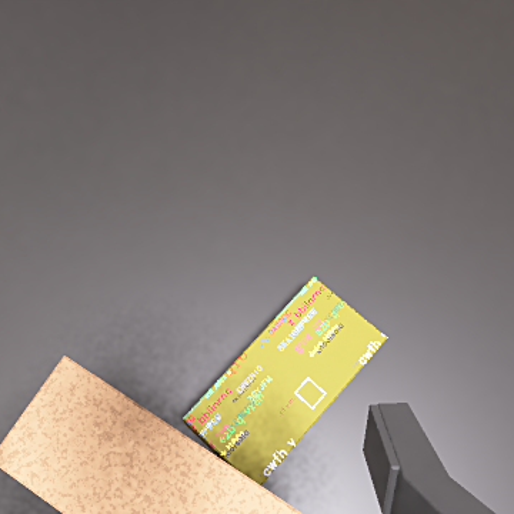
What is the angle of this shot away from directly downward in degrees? around 21 degrees
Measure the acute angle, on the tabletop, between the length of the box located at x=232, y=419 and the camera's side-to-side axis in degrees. around 49 degrees
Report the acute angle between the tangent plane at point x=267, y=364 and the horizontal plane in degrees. around 0 degrees
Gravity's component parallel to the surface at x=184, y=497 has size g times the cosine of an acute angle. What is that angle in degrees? around 90 degrees
